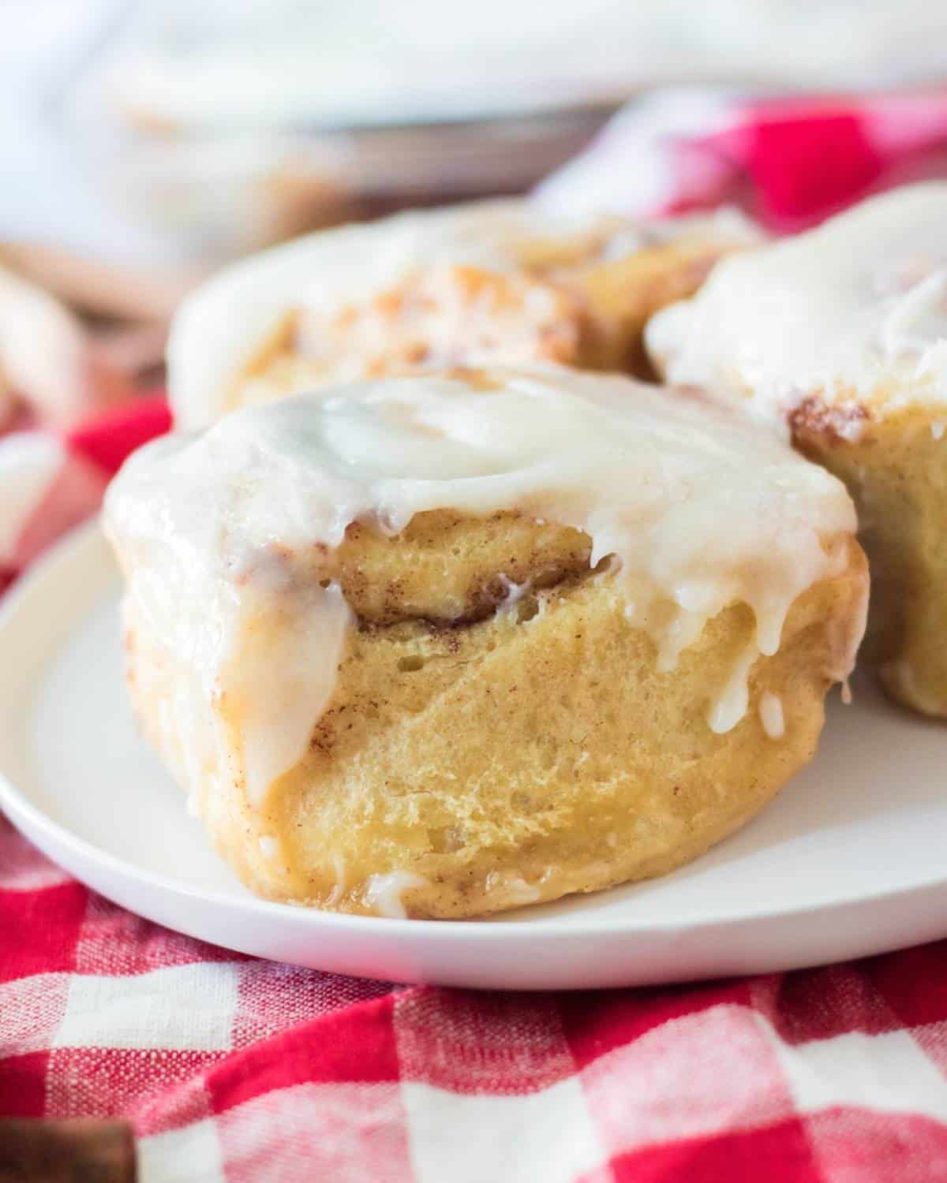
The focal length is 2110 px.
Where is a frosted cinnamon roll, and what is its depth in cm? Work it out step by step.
Location: (478, 633)
Endpoints: (129, 651), (863, 610)
Apparent span = √((863 - 129)² + (651 - 610)²) = 735 px
Real span ≈ 8.5 cm
Distance = focal length · real span / apparent span = 2110 · 8.5 / 735 = 24.4 cm
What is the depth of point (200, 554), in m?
0.24
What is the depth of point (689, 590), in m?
0.24
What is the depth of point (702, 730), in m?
0.25
